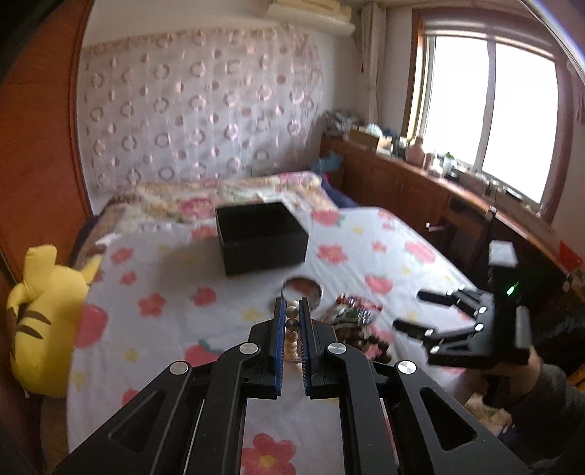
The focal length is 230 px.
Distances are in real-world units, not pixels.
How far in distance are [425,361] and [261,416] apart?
208 mm

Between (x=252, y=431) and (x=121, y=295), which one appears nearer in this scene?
(x=252, y=431)

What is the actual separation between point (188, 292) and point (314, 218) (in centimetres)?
31.7

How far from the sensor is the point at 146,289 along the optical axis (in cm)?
28.2

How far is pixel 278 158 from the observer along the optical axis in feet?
6.99

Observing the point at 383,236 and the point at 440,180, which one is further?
the point at 440,180

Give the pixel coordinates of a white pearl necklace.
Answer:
(291, 329)

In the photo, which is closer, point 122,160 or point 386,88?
point 122,160

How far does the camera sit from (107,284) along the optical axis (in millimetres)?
272

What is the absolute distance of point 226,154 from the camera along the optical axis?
1925mm

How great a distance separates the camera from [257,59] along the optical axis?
146.7cm

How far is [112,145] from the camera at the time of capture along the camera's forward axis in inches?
53.26

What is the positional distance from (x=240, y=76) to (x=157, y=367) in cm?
214.5

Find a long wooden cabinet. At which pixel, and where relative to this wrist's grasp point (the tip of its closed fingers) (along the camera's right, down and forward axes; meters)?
(402, 182), offset (0.796, -0.511, 1.313)

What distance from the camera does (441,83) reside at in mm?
1245

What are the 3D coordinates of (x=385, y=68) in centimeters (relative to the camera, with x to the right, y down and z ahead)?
(93.4, -179.6, 156.2)

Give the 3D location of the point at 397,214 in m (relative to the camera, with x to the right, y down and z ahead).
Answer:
(0.790, -0.254, 1.542)

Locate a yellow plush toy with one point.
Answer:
[47, 321]

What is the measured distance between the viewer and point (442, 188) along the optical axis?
115.1 cm

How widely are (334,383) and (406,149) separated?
203.5 centimetres
